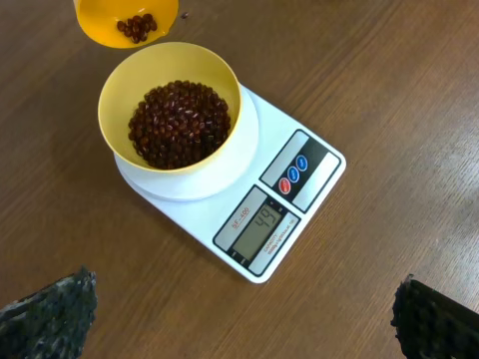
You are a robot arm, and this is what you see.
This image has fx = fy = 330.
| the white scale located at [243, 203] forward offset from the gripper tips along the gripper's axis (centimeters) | 19.6 |
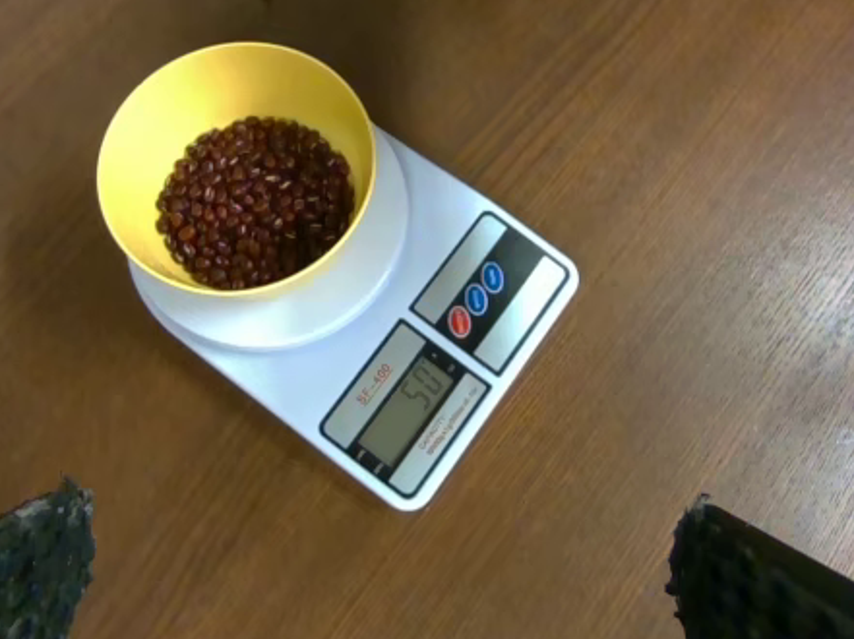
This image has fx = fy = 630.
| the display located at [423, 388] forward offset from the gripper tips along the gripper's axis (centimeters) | 18.8 |
